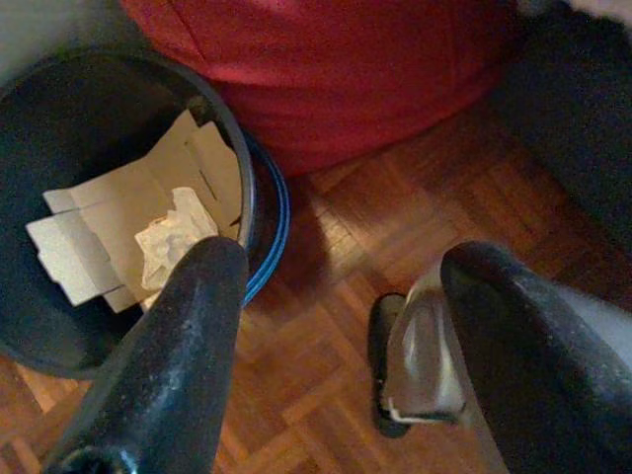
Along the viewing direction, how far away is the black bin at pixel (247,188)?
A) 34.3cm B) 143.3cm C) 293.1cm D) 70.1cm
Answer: A
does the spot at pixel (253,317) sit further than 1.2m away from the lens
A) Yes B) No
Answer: B
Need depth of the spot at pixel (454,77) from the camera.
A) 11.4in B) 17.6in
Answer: B
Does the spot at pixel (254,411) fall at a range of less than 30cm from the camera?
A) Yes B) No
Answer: B
